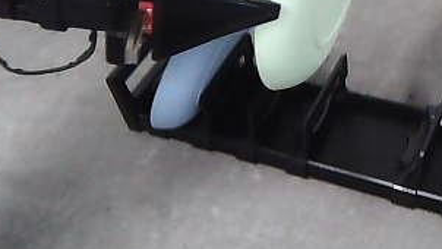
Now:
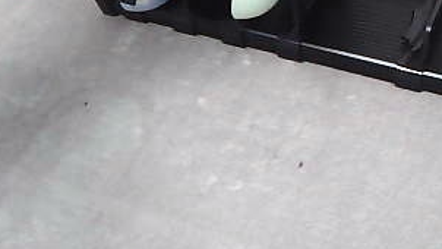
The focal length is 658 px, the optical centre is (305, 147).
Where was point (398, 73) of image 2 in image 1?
[394, 192]
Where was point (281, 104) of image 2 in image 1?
[288, 216]
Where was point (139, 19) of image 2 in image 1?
[162, 135]
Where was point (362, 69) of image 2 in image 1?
[362, 187]
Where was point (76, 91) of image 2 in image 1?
[101, 198]
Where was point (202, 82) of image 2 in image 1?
[217, 193]
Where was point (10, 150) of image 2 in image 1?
out of view
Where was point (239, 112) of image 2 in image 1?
[249, 221]
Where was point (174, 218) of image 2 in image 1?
out of view
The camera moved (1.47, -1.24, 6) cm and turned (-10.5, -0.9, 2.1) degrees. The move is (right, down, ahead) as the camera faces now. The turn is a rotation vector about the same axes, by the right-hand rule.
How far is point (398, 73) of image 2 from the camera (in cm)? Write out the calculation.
Match in image 1: (394, 192)
Lens distortion: small
Without the rotation = (394, 192) rotated by (10.5, 0.9, -2.1) degrees = (404, 67)
Parallax in x = 404 - 398 = 6 px, too small to triangulate
Depth by eye ≈ 55.2 cm
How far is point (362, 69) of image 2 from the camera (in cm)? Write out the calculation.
Match in image 1: (362, 187)
Lens distortion: small
Without the rotation = (362, 187) rotated by (10.5, 0.9, -2.1) degrees = (372, 64)
Parallax in x = 372 - 362 = 10 px
Pixels from centre = 372 - 305 = 67 px
Depth = (focal length × move right - pixels from centre × move ahead) / parallax = (658 × 1.47 - 67 × 6) / 10 = (967.26 - 402) / 10 = 565.26 / 10 = 56.5 cm
